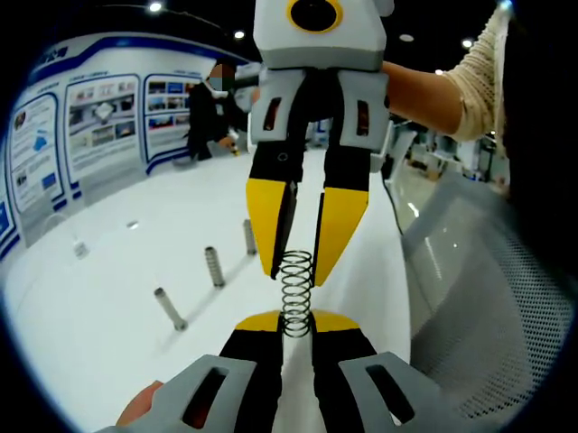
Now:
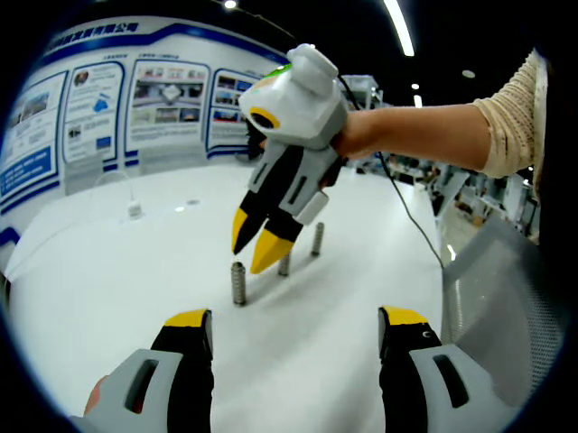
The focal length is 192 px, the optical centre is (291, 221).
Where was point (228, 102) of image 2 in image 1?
[161, 107]
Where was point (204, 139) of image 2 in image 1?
[143, 150]
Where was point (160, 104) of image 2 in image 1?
[95, 125]
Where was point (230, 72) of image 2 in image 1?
[160, 76]
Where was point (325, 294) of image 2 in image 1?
[267, 298]
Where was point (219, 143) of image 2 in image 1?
[158, 151]
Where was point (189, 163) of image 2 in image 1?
[129, 181]
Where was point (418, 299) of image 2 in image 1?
[377, 279]
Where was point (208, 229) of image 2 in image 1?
[146, 251]
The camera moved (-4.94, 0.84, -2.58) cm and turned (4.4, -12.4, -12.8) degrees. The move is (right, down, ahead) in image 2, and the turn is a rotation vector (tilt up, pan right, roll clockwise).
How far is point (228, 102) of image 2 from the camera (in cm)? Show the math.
Match in image 1: (161, 107)
Lens distortion: too large to triangulate
Depth ≈ 201.6 cm
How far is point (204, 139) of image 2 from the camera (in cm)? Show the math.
Match in image 1: (143, 150)
Lens distortion: too large to triangulate
Depth ≈ 200.0 cm
